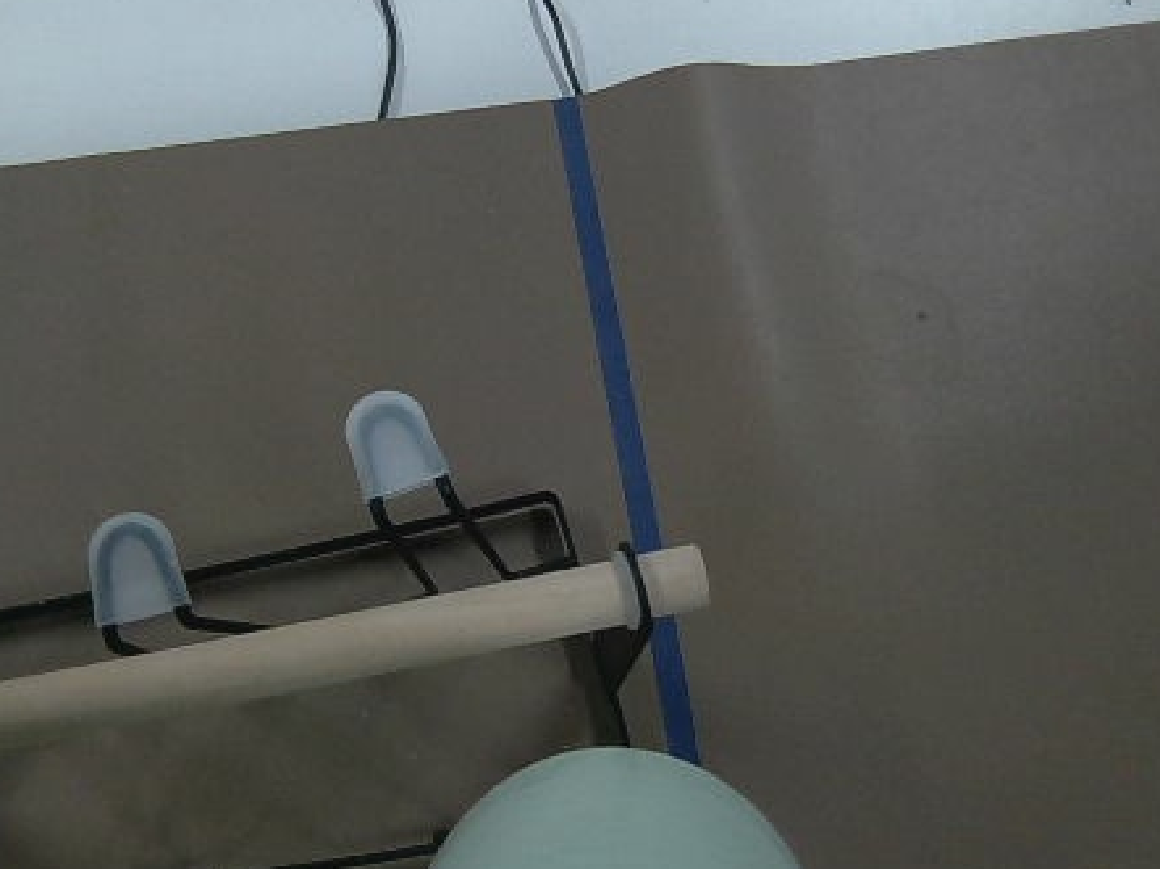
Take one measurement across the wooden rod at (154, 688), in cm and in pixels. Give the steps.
True size ≈ 1.3 cm
Opposite edges: (148, 654), (160, 716)
Size in pixels = √((160 - 148)² + (716 - 654)²) = 63 px
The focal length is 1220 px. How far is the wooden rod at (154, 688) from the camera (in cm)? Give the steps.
Depth = focal length · true size / size in pixels = 1220 · 1.3 / 63 = 25.2 cm
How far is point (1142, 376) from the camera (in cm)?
45.9
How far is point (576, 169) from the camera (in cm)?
48.6
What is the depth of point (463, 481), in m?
0.448
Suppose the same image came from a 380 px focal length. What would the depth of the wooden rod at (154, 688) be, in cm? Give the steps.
Depth = focal length · true size / size in pixels = 380 · 1.3 / 63 = 7.8 cm
